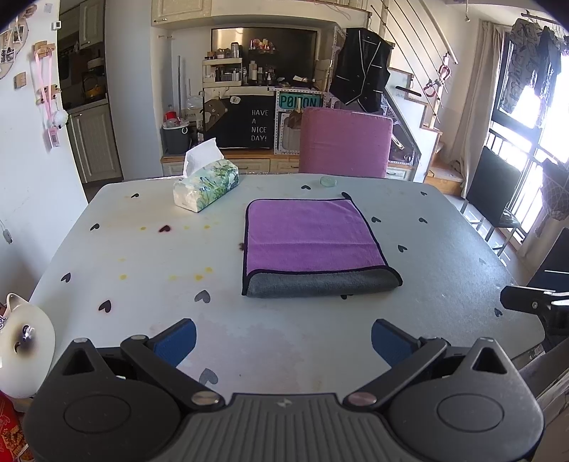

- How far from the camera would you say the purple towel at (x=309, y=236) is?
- approx. 0.58 m
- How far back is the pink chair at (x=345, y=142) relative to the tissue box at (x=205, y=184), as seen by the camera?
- approx. 1.29 m
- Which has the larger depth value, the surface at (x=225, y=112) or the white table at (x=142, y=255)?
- the surface at (x=225, y=112)
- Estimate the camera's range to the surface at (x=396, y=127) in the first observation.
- approx. 2.04 m
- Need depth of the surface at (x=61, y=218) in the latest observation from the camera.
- approx. 0.91 m
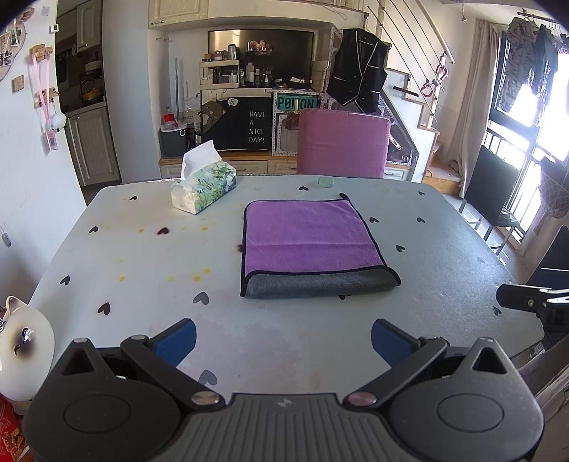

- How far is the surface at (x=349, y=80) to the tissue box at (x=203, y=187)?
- approx. 1.79 m
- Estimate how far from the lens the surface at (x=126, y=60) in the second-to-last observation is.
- approx. 1.39 m
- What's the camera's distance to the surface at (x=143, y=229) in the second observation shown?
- approx. 0.58 m
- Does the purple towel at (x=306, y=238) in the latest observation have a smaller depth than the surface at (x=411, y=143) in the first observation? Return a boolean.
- true
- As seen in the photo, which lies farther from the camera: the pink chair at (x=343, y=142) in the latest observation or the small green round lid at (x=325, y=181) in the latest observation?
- the pink chair
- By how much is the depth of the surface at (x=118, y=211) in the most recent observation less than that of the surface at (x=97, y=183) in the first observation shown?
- 1.51 m
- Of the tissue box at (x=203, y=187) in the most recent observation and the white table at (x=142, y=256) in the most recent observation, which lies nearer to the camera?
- the white table
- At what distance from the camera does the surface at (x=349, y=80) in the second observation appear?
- approx. 1.70 m
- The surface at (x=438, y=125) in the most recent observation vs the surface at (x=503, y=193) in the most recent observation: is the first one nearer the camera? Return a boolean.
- false
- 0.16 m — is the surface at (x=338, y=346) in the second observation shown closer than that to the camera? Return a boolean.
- false
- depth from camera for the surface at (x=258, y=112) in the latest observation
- approx. 1.96 m
